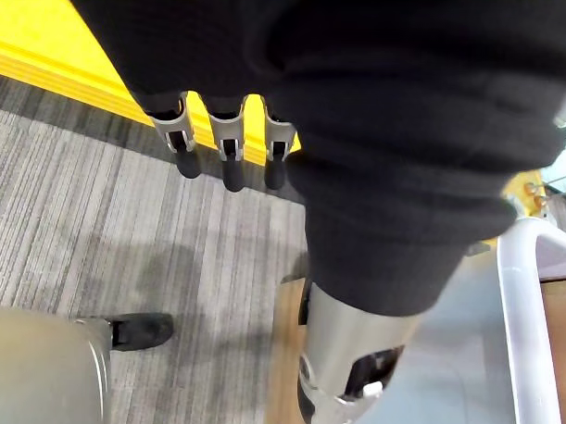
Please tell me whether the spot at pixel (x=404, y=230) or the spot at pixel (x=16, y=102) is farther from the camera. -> spot at pixel (x=16, y=102)
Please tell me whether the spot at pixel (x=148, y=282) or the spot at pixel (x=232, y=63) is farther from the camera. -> spot at pixel (x=148, y=282)
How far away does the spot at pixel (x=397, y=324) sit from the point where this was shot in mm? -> 74
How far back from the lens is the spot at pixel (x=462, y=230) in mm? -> 60
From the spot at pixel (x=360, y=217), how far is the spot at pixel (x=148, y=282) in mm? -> 613
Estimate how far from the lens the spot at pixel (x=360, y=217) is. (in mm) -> 63
